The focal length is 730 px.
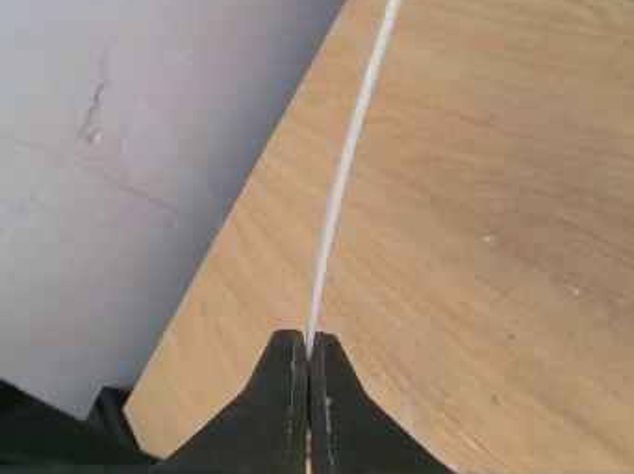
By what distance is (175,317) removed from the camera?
68.4 cm

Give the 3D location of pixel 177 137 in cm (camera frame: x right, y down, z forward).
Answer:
(-13.0, -9.2, 68.4)

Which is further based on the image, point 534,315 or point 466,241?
point 466,241

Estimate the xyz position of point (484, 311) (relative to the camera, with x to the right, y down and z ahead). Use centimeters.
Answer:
(9.4, 4.2, 40.7)

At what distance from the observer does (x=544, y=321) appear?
0.375 metres

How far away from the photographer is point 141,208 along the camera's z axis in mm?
695

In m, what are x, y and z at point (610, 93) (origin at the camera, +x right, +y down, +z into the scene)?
(0.159, -0.078, 0.393)

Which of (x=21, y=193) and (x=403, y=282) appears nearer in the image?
(x=403, y=282)

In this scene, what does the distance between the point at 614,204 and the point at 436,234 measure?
0.390 ft

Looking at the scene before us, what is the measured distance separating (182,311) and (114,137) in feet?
0.556

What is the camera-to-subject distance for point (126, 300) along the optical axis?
2.377 ft

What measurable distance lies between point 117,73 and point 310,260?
9.74 inches

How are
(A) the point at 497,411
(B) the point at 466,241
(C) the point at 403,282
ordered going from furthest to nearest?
(C) the point at 403,282 > (B) the point at 466,241 > (A) the point at 497,411

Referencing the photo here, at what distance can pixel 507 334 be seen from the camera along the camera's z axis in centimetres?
39.1

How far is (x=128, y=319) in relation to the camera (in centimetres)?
73.3

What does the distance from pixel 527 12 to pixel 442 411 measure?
0.842 ft

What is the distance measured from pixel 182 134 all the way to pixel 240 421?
61.2 centimetres

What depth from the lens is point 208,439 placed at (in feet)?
0.291

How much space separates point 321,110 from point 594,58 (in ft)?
0.827

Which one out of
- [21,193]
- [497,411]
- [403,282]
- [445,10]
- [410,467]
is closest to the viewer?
[410,467]

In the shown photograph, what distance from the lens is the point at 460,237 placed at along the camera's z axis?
44.0cm

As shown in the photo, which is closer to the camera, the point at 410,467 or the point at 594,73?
the point at 410,467

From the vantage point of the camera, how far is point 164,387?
0.652 metres
